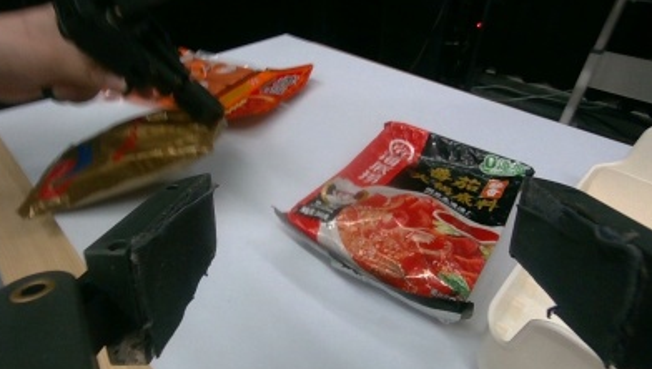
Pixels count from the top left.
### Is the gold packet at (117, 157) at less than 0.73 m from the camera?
Yes

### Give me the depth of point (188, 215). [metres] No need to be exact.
0.08 m.

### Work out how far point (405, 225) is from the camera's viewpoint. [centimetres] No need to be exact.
Point (405, 225) sits about 26 cm away.

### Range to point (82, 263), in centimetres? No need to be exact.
It's roughly 28 cm from the lens.

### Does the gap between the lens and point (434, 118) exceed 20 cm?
Yes

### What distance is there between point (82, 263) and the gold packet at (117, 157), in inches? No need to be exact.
Approximately 4 in.

